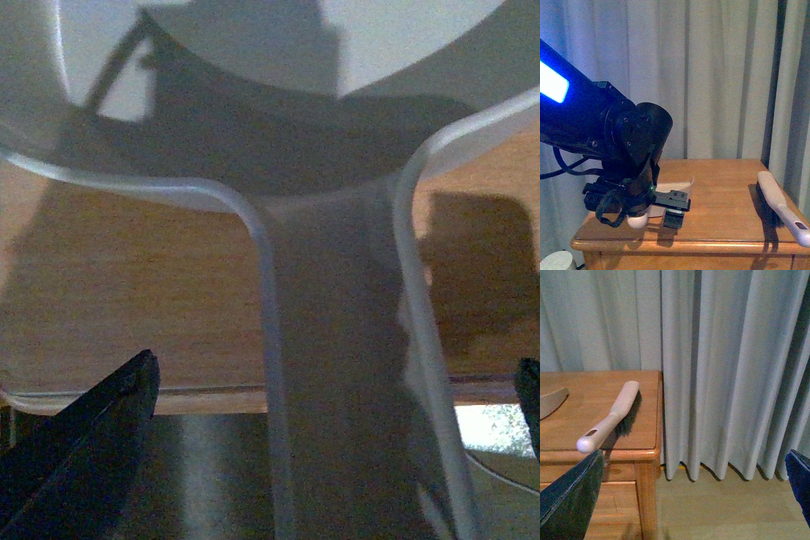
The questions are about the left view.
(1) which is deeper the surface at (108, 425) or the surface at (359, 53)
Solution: The surface at (359, 53).
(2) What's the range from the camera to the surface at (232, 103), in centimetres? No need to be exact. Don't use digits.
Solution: Seventeen centimetres.
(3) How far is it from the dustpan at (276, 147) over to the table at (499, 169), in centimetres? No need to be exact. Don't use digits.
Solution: Eight centimetres.
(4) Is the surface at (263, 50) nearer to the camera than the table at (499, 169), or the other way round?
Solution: The table at (499, 169).
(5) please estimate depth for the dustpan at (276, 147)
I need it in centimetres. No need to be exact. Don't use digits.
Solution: Sixteen centimetres.
